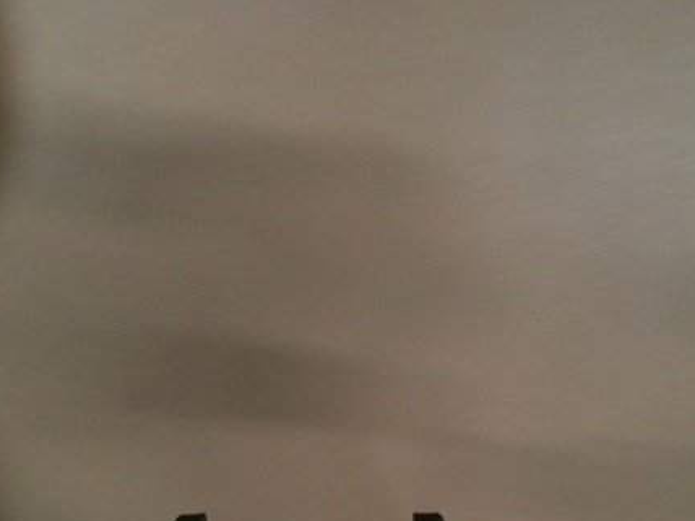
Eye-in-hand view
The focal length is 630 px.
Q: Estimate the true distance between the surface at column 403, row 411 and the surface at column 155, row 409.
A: ~10.8 cm.
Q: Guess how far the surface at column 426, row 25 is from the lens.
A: ~22.8 cm.
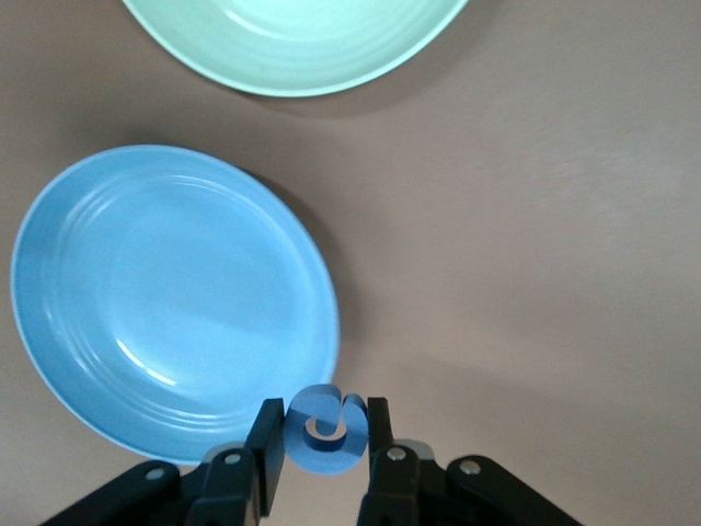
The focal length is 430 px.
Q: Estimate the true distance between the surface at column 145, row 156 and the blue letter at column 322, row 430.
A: ~18.1 cm.
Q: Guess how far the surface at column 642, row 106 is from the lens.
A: ~22.1 cm.
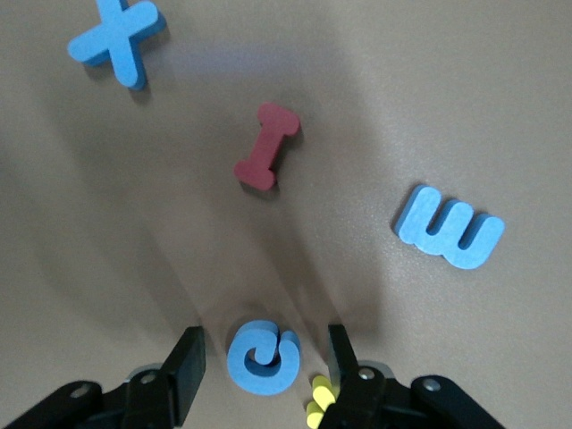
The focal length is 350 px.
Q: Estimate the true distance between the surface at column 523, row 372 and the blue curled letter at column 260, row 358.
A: ~11.5 cm.
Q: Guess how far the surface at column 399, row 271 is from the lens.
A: ~14.4 cm.
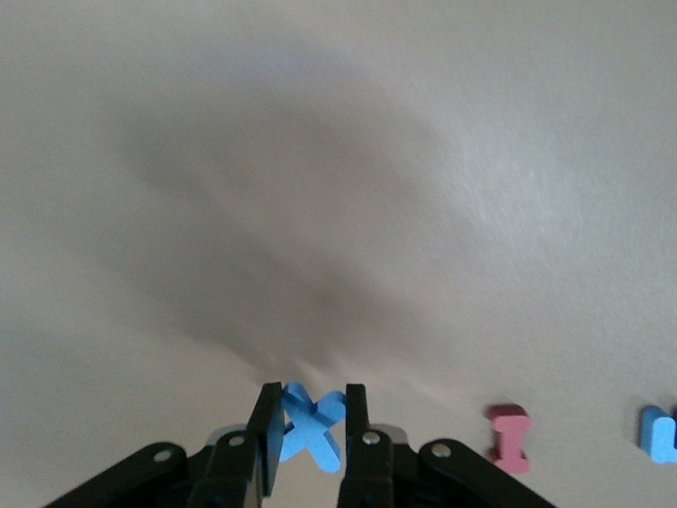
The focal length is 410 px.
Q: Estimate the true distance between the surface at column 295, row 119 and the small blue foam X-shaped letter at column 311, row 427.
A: ~12.3 cm.
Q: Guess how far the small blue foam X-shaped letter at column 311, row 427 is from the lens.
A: ~16.6 cm.
